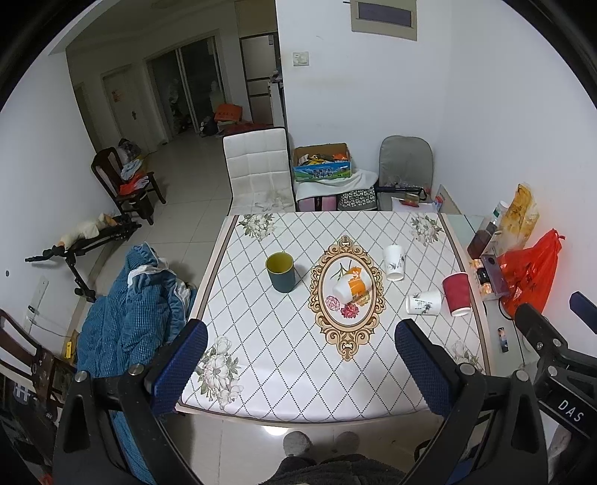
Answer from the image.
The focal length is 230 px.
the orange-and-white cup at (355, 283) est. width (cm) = 6.6
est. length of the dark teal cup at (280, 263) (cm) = 11.1
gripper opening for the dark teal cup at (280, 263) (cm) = 6.4
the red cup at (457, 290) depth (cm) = 52.0
